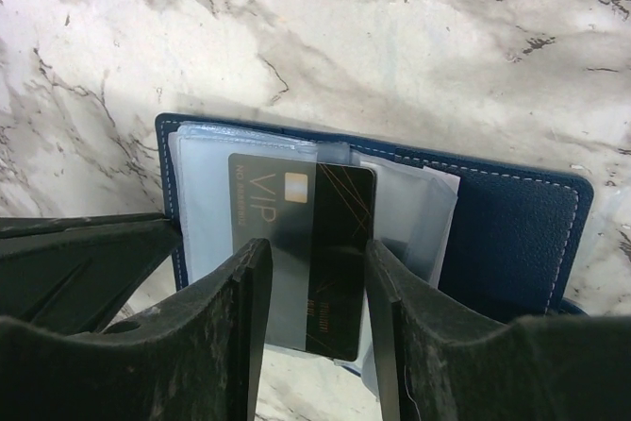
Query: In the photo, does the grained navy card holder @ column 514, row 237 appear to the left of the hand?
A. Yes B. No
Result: B. No
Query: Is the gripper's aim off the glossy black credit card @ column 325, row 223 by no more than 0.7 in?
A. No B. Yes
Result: B. Yes
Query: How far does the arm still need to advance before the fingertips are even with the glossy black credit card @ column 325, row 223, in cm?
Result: 0.7 cm
